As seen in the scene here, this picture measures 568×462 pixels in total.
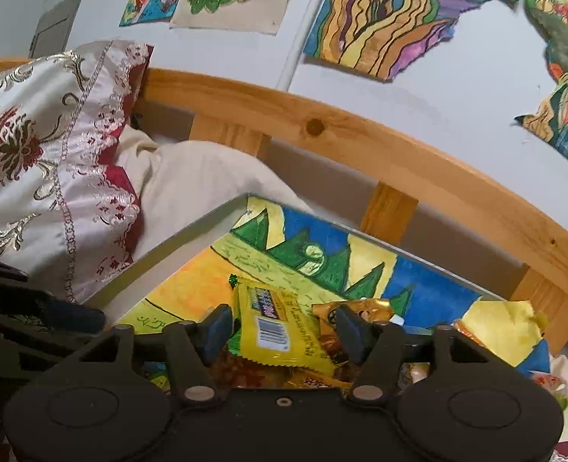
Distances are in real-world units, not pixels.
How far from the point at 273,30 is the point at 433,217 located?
34.2cm

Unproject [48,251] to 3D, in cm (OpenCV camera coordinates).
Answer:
(-19.5, 1.5, 17.8)

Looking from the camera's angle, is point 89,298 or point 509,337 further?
point 509,337

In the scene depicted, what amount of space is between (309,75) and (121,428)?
1.326 feet

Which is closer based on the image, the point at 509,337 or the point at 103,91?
the point at 509,337

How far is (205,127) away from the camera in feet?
1.185

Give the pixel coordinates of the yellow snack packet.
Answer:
[276, 328]

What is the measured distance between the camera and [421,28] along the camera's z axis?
0.265m

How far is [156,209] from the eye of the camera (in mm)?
275

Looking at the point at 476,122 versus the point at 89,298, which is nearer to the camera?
the point at 89,298

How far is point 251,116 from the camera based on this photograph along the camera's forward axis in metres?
0.327

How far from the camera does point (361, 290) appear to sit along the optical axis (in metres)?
0.259

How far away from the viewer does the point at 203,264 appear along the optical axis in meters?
0.263

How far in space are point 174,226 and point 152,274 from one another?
0.063 m

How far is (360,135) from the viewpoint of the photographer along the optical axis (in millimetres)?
275

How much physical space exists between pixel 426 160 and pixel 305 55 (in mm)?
226

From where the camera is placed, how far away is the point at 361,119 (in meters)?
0.274

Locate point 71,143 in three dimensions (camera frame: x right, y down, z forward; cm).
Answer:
(-26.1, -11.1, 26.9)
